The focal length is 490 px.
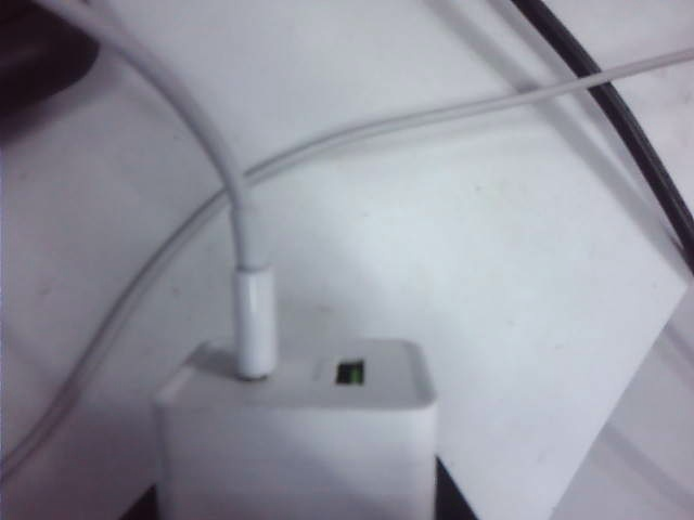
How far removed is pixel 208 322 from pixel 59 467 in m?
0.051

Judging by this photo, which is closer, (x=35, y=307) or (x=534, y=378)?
(x=35, y=307)

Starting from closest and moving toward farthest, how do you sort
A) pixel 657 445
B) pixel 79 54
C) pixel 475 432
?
pixel 79 54 → pixel 475 432 → pixel 657 445

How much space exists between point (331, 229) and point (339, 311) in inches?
0.97

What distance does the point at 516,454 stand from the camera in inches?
5.85

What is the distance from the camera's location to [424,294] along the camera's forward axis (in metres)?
0.149

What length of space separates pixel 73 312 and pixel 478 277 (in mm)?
116

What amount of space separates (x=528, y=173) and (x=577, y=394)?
0.236 feet

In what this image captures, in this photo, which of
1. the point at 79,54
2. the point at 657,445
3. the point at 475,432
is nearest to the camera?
the point at 79,54

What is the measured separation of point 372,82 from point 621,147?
0.290 feet

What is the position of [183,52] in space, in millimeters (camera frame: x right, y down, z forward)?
(-51, -62, 147)

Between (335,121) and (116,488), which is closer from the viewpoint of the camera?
(116,488)

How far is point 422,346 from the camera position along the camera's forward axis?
14.8 cm

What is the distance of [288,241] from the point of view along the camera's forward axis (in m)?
0.144

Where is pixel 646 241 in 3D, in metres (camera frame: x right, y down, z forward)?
(0.097, -0.007, 0.166)

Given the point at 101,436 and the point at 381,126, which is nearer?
the point at 101,436

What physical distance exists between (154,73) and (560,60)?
0.429 feet

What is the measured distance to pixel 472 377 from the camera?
0.149 m

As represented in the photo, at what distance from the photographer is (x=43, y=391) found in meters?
0.128

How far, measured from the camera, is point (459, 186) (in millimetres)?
156

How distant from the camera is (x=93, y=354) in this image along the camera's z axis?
13.1cm

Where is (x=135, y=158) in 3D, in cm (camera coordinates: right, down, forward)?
(-6.3, -2.9, 14.0)

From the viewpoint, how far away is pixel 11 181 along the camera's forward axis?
0.439ft
